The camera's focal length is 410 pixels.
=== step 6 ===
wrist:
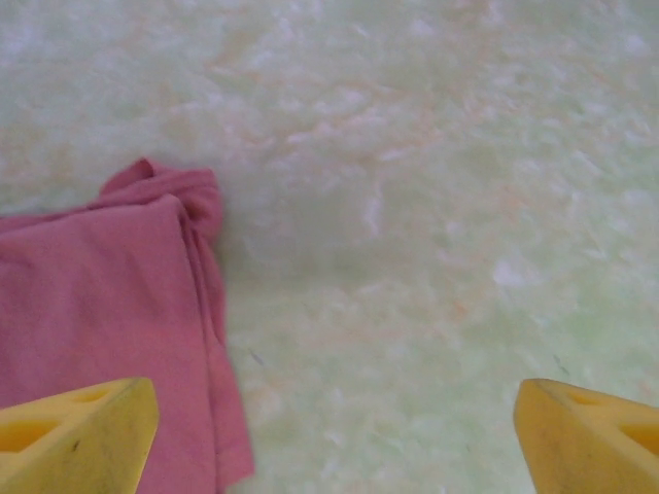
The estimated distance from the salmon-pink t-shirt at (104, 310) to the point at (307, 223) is 5.3in.
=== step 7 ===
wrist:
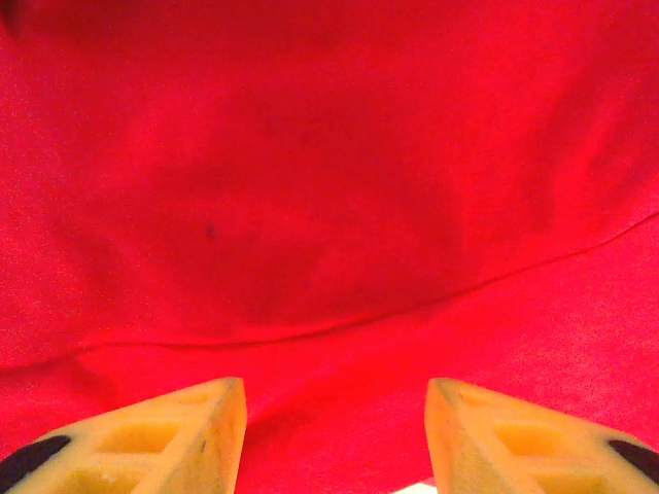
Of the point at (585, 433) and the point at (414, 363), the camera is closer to the point at (585, 433).
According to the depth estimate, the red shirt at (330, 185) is 4.4in from the camera.
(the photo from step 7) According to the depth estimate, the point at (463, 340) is 5.0in from the camera.
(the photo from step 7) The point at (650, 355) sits 4.9in from the camera.
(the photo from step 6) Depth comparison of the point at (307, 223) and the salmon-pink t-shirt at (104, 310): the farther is the point at (307, 223).
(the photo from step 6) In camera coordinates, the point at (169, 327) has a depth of 9.0in.
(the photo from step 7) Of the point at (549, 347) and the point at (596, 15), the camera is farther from the point at (549, 347).
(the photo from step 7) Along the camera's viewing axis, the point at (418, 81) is 4.0in out.
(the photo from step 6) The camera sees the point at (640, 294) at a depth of 10.6in.
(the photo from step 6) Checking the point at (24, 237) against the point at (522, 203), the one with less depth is the point at (24, 237).
